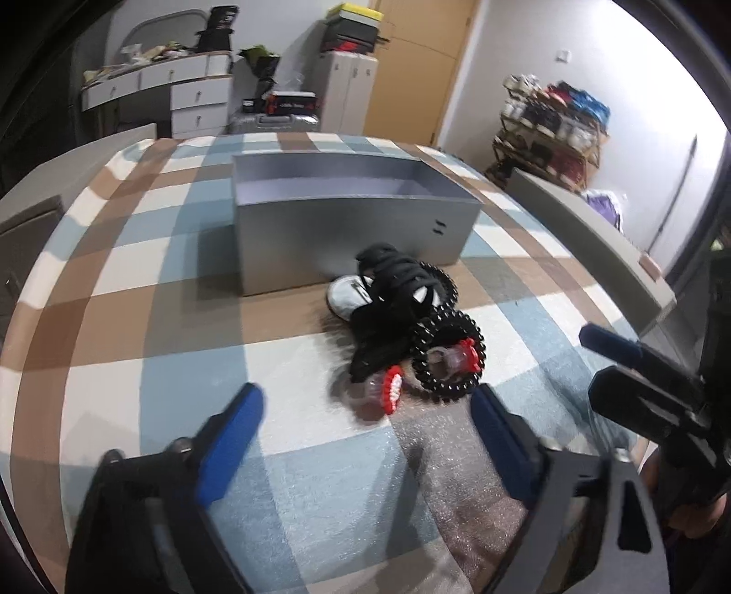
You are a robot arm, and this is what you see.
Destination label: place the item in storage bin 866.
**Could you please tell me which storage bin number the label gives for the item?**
The label says the item should go in storage bin 866.

**What is the direct line distance between the checked cloth at pixel 183,347 and the spot at 533,410 in inches? Use a full sentence.**
Measured in 3D, the distance from the checked cloth at pixel 183,347 to the spot at 533,410 is 8.6 inches.

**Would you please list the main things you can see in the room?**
Table with checked cloth, grey open box, pile of small items, shoe rack, drawers, door, gripper

**What is the distance between the camera and the spot at 533,410 in inches? Use a full sentence.**
The spot at 533,410 appears at a camera distance of 6.0 inches.

**What distance is the spot at 362,509 from the camera at in inches? Use a full sentence.**
The spot at 362,509 sits 4.0 inches from the camera.

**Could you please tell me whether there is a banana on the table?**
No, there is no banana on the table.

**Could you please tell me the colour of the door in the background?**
Light brown or tan

